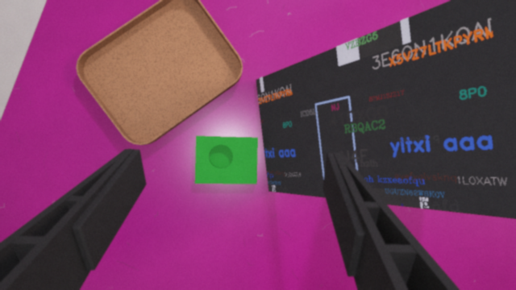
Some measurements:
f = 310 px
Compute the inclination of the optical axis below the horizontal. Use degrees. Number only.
85
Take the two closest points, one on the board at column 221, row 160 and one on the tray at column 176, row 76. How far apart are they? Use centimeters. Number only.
2.1
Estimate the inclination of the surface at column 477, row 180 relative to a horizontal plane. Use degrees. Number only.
60
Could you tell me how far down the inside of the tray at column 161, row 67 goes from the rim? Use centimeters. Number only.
1.2
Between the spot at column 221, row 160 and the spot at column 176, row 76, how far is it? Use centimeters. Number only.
10.3
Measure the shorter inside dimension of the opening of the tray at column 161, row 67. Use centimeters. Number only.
11.0
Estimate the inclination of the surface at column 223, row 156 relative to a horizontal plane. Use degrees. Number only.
0
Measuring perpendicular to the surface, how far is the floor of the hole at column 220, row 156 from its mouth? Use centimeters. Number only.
0.7
